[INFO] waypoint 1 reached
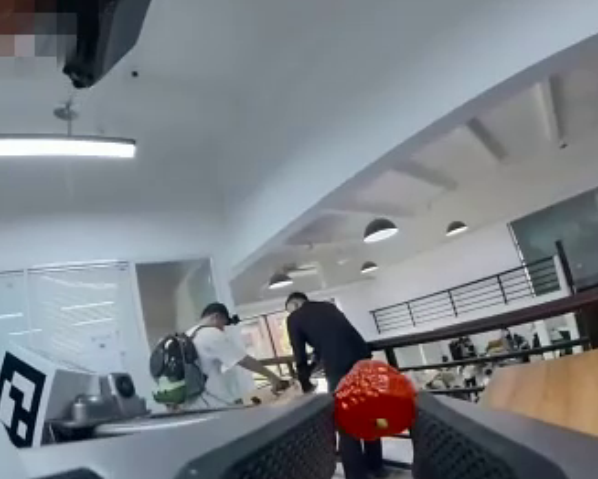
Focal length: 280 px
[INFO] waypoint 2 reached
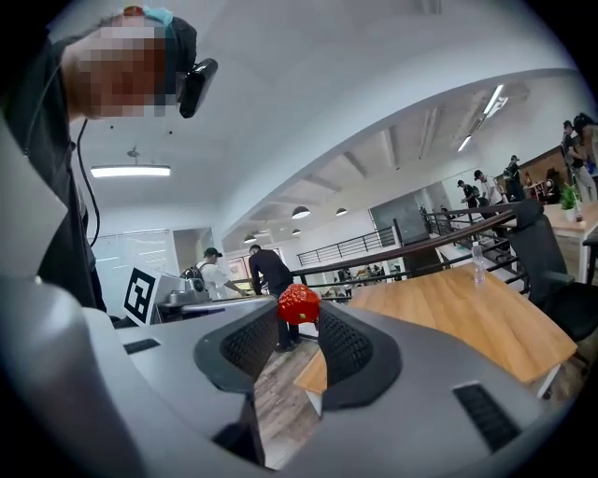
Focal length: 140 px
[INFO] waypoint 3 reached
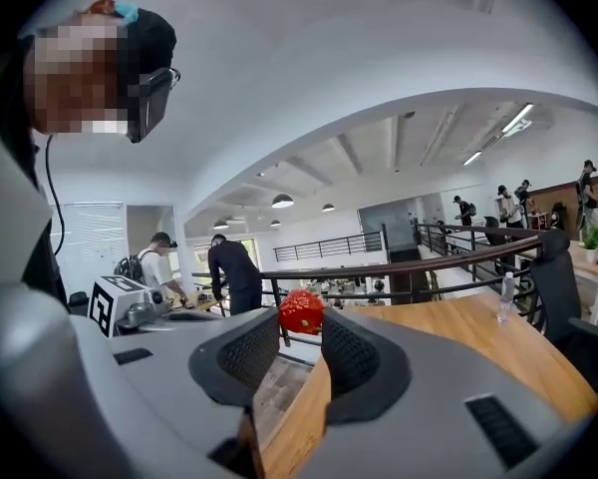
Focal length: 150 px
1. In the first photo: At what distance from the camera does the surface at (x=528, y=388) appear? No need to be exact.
That's 0.7 m.
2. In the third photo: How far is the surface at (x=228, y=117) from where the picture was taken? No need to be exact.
Roughly 1.5 m from the viewpoint.
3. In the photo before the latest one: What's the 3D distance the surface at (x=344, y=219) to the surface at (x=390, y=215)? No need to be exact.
That's roughly 1.9 m.
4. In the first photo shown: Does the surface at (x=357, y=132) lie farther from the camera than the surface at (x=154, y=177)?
no
